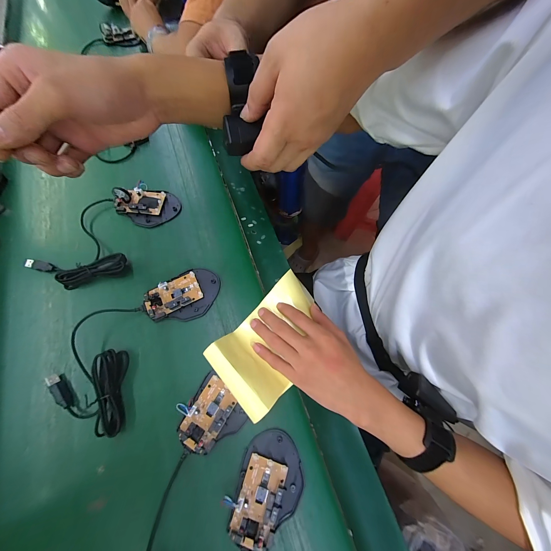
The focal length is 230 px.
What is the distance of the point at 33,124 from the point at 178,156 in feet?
0.972

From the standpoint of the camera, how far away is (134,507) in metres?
0.258

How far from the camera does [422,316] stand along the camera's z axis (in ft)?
0.887

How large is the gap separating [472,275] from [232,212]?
1.129 feet

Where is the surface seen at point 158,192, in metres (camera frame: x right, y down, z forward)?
(-0.204, -0.145, 0.404)

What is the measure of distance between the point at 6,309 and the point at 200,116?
1.265ft

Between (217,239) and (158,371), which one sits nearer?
(158,371)

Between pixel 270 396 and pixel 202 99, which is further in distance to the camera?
pixel 270 396

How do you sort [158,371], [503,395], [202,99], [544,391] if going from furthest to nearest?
[158,371]
[202,99]
[503,395]
[544,391]

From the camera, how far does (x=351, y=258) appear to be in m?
0.487

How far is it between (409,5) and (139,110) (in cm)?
21.9

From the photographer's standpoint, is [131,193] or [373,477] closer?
[373,477]

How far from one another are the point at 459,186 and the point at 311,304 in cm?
21.8

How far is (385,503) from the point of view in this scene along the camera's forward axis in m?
0.269

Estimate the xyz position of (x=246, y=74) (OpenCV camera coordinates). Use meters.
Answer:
(-0.030, -0.205, 0.236)

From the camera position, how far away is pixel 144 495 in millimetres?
262

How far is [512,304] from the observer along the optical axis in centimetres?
17.3

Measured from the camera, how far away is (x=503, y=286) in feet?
0.579

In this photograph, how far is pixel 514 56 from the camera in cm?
16.2

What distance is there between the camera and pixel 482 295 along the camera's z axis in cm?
19.3

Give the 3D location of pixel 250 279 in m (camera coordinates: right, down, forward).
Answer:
(-0.039, 0.007, 0.360)

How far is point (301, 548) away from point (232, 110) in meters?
0.477

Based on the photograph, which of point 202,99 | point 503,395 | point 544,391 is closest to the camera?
point 544,391
